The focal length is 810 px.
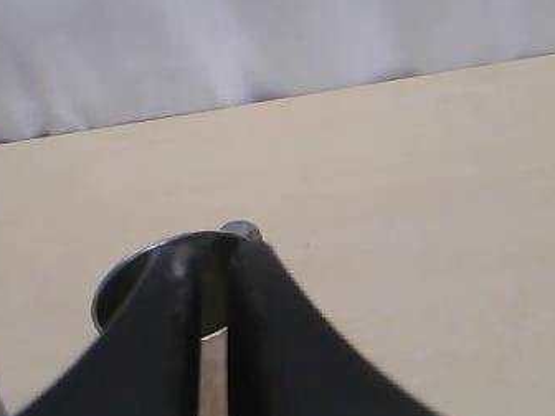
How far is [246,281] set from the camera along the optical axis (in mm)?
103

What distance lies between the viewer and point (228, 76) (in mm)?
729

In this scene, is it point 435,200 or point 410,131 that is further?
point 410,131

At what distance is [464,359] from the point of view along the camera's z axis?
0.44 m

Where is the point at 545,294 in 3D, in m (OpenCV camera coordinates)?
(0.143, 0.045, 0.468)

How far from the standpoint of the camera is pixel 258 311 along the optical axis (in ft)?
0.32

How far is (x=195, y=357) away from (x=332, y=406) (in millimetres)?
28

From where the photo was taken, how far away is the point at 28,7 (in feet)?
2.25

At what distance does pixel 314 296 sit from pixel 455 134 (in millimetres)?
207

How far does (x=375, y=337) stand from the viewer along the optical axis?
45.9 cm

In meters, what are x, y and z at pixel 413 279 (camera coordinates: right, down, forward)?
(0.078, 0.041, 0.496)

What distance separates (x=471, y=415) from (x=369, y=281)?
114mm

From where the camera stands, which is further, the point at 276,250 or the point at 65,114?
the point at 65,114

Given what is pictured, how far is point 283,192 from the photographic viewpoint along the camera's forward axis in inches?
23.73

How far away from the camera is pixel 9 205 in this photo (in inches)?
25.90

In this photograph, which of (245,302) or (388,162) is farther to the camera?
(388,162)

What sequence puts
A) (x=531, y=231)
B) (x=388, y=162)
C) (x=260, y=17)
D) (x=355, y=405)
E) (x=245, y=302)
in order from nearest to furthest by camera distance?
(x=355, y=405)
(x=245, y=302)
(x=531, y=231)
(x=388, y=162)
(x=260, y=17)

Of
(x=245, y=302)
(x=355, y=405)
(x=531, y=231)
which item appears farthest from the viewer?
(x=531, y=231)

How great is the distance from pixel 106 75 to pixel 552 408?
0.48 meters

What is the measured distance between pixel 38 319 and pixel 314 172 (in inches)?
9.01

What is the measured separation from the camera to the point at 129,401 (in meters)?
0.08

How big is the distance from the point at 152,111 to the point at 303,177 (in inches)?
7.89

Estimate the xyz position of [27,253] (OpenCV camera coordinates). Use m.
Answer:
(-0.183, 0.034, 0.589)
